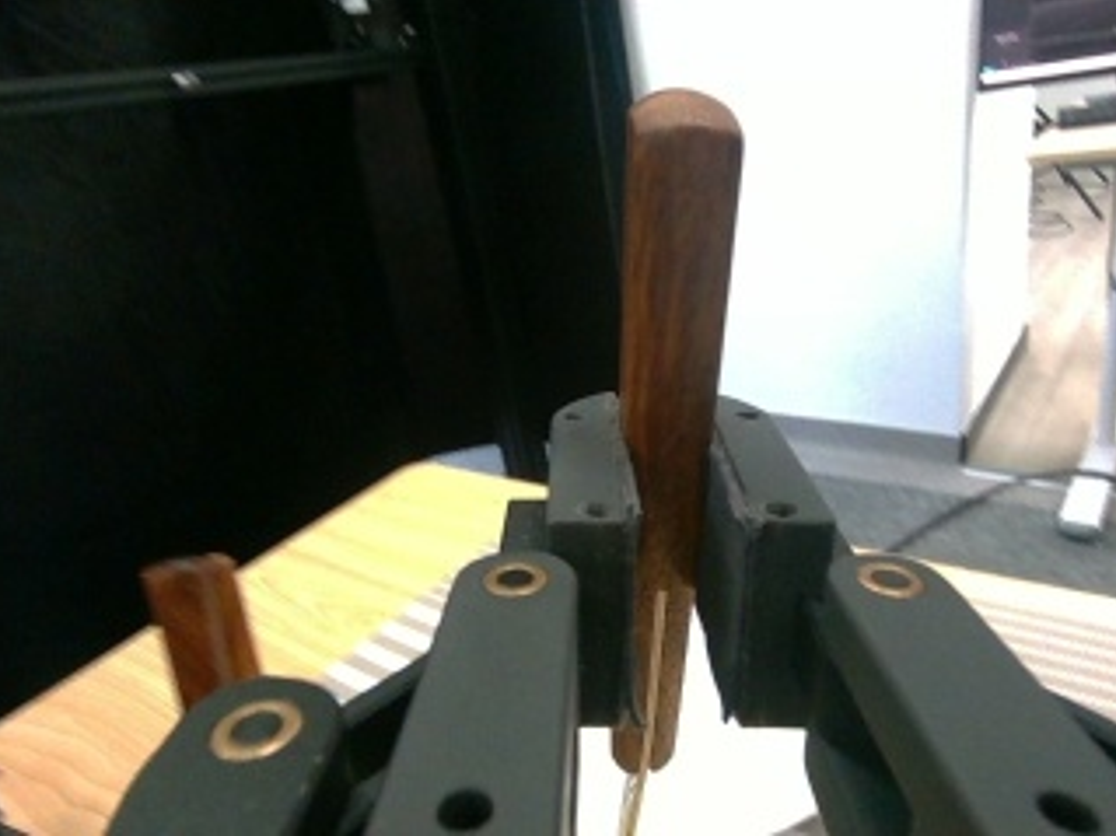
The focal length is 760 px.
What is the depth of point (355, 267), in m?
1.51
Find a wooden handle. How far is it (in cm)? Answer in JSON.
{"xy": [680, 124], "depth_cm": 7.2}
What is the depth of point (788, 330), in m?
1.99
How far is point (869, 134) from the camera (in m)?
1.67
